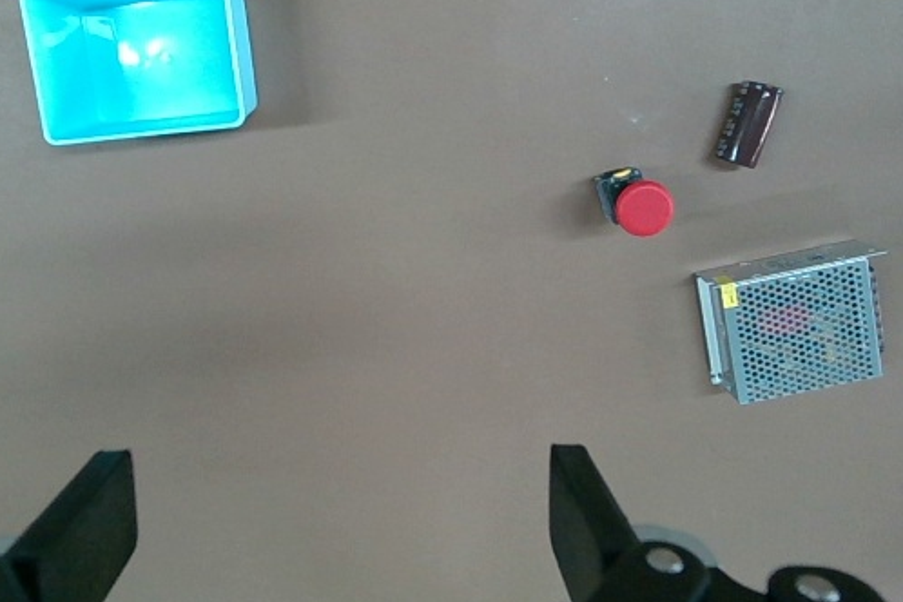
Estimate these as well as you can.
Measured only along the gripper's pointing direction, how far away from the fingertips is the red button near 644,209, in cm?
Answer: 31.6 cm
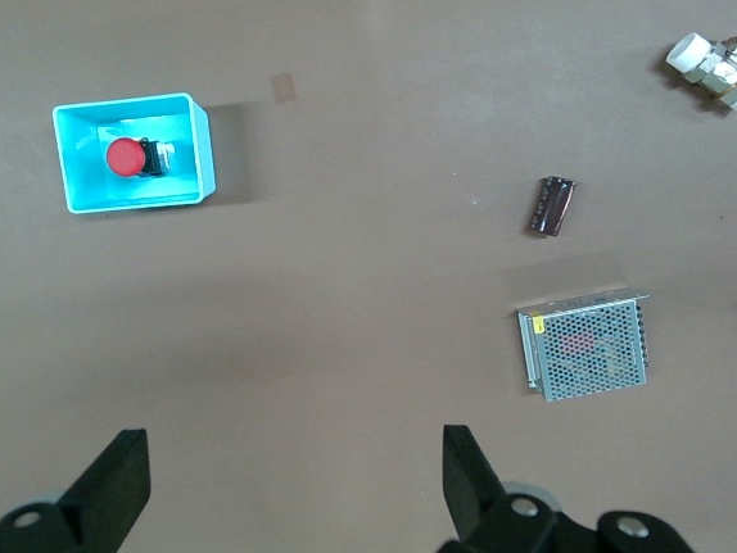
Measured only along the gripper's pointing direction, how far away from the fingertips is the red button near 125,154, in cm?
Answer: 33.5 cm
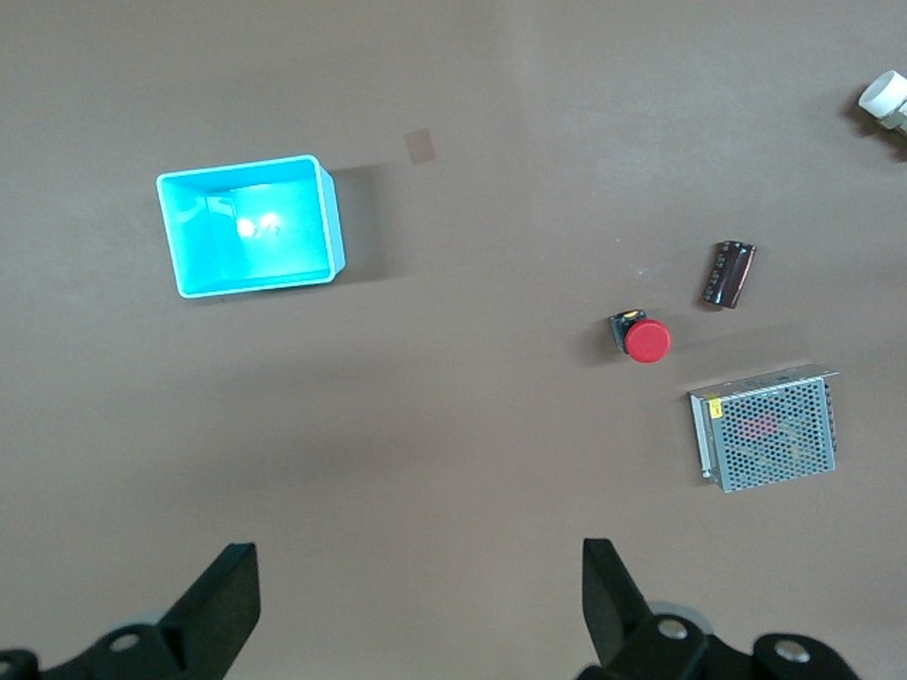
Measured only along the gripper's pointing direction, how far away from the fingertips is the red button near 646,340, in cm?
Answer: 31.7 cm
